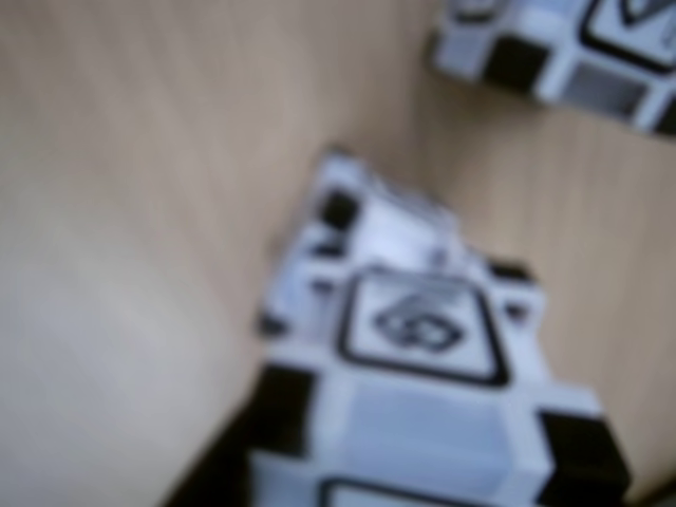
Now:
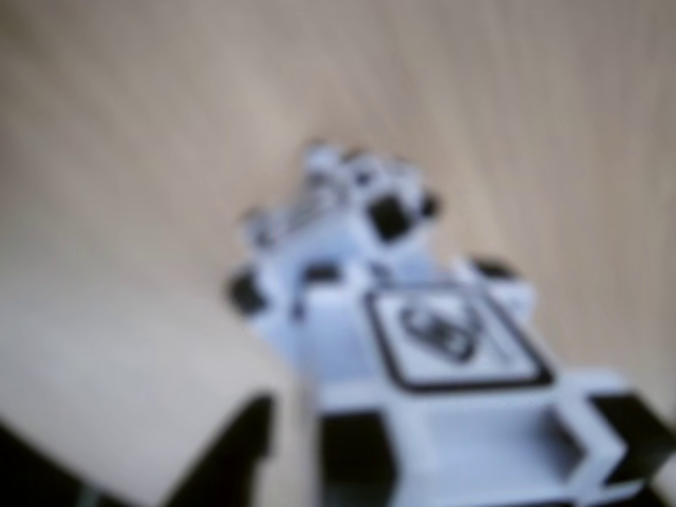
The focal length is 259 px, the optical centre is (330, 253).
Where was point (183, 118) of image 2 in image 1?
[173, 73]
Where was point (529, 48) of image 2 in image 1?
[614, 125]
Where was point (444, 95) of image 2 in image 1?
[507, 148]
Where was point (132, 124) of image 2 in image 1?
[99, 58]
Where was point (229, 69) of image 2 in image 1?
[255, 28]
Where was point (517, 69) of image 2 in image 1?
[594, 144]
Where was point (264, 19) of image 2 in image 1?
out of view
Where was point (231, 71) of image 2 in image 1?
[257, 31]
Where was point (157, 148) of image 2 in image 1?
[127, 101]
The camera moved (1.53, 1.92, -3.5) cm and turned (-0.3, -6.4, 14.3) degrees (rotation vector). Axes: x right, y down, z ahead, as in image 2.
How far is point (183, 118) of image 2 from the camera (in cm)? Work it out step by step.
Match in image 1: (173, 73)
Lens distortion: small
Corrected for the turn = (173, 73) rotated by (0.3, 6.4, -14.3) degrees = (173, 121)
Disparity in x = 173 - 183 = -10 px
Pixels from centre = 173 - 330 = -157 px
Depth = (focal length * move right - pixels from centre * move ahead) / disparity = (259 * 1.53 - (-157) * (-3.5)) / (-10) = (396.27 - 549.5) / (-10) = -153.23 / (-10) = 15.3 cm
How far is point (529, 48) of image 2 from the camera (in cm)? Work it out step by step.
Match in image 1: (614, 125)
Lens distortion: small
Corrected for the turn = (614, 125) rotated by (0.3, 6.4, -14.3) degrees = (638, 26)
Disparity in x = 638 - 529 = 109 px
Pixels from centre = 638 - 330 = 308 px
Depth = (focal length * move right - pixels from centre * move ahead) / disparity = (259 * 1.53 - 308 * (-3.5)) / 109 = (396.27 - (-1078)) / 109 = 1474.27 / 109 = 13.5 cm
